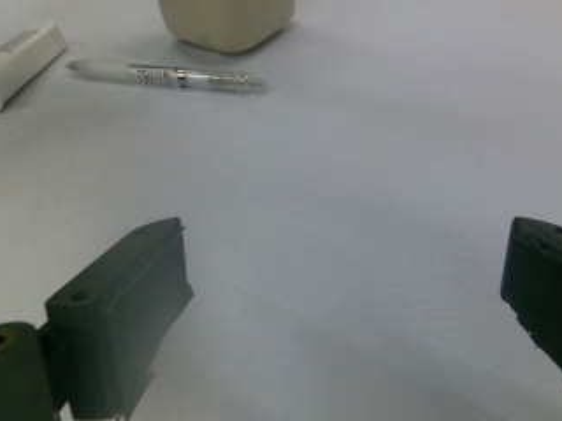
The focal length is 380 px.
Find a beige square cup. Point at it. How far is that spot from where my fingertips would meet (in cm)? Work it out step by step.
Where the fingertips would meet: at (340, 232), depth ≈ 11.2 cm
Beige square cup: at (223, 25), depth ≈ 24.9 cm
Forward = object depth - fingertip depth = 24.9 - 11.2 = 13.7 cm
Right of the fingertips ≈ -6.5 cm
Down from the fingertips ≈ -12.7 cm
Total distance = sqrt(forward^2 + right^2 + down^2) = sqrt(13.7^2 + (-6.5)^2 + (-12.7)^2) = 19.8 cm
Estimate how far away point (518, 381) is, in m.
0.12
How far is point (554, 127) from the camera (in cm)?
20.2
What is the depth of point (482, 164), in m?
0.19
